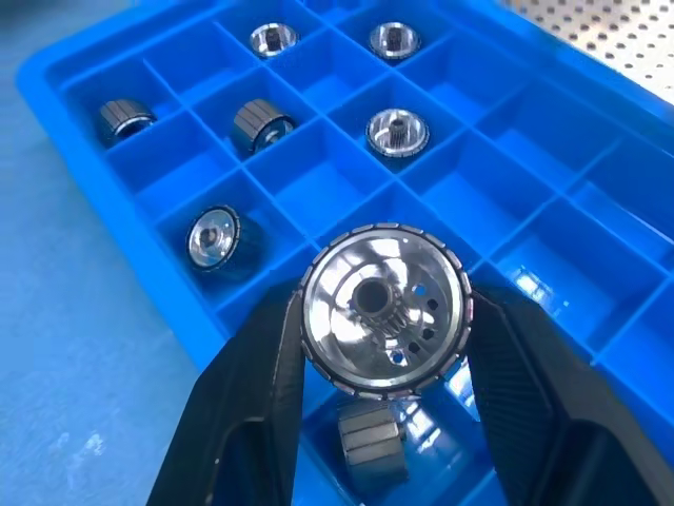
- the surface at (481, 417) distance to camera (inches): 3
- the surface at (430, 350) distance from viewpoint (inches): 4
- depth at the surface at (25, 313) (inches): 8
- closer to camera (the surface at (497, 474) vs the surface at (497, 26)): surface at (497, 474)
- the surface at (276, 110)-the surface at (425, 273) closer to camera: surface at (425, 273)
